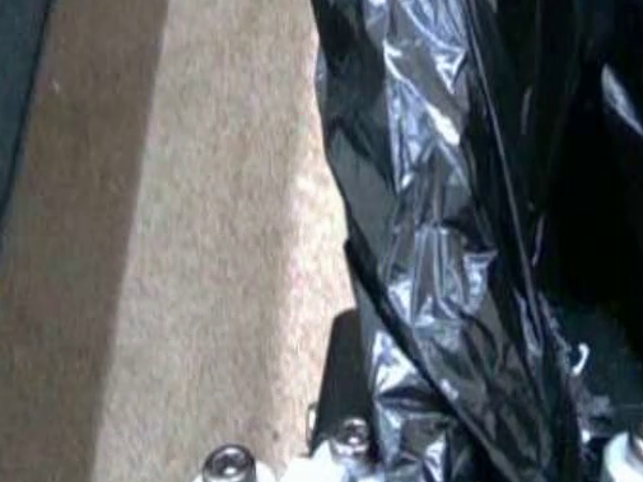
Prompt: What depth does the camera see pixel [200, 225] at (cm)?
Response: I'd say 46.0cm.

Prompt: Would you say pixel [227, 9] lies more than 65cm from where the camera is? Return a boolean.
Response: false

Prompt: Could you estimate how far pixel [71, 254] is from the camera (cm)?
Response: Roughly 50.5cm from the viewpoint.

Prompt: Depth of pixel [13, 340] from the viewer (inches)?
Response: I'd estimate 20.0in.

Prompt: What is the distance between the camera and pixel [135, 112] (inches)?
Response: It's roughly 20.3in from the lens.

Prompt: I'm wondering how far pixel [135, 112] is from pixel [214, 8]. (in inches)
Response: It comes to 3.4in.

